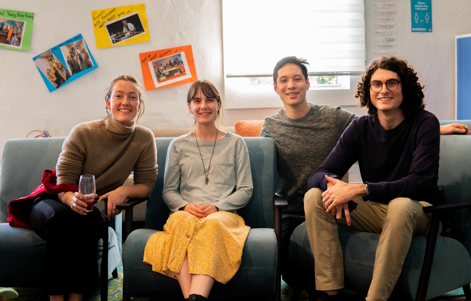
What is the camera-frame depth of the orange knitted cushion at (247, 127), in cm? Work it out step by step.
Opposite edges: (234, 127), (262, 127)
Real size across the line of sight ≈ 25.9 cm
Size in pixels = 262 − 234 = 28 px
Focal length ≈ 330 px
Depth = focal length × real size / size in pixels = 330 × 25.9 / 28 = 305.2 cm
